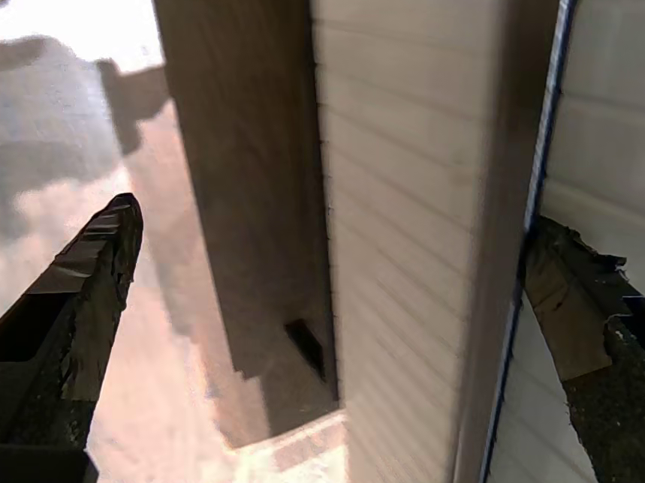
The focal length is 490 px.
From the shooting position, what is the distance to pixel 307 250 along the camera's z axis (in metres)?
0.440

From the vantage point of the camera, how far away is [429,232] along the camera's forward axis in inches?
7.50

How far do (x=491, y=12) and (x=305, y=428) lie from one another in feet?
1.677

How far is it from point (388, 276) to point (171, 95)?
0.203 m

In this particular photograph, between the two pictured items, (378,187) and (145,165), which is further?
(145,165)

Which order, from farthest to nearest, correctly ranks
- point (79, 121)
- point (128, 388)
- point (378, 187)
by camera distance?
1. point (128, 388)
2. point (79, 121)
3. point (378, 187)

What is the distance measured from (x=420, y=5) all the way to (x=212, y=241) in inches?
10.75

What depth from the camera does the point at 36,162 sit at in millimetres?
306

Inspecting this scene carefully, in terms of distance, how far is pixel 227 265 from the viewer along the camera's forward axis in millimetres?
410

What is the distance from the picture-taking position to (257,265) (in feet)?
1.391

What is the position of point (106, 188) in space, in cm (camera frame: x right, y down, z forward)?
(-15.6, -3.8, 33.5)

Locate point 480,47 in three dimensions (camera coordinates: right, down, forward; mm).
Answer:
(45, -56, 142)

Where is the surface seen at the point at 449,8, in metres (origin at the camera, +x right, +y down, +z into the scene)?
(0.038, -0.071, 0.151)

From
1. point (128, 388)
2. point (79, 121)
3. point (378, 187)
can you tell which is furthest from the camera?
point (128, 388)

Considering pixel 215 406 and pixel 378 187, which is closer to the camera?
pixel 378 187

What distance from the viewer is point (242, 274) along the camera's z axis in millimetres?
421

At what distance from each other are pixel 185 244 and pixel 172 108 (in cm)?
10.9

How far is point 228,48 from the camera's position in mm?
331

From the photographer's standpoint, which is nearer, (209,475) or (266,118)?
(266,118)

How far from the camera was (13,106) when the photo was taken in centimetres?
28.7

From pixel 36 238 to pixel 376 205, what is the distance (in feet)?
0.825

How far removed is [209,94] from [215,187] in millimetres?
72

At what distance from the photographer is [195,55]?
323mm
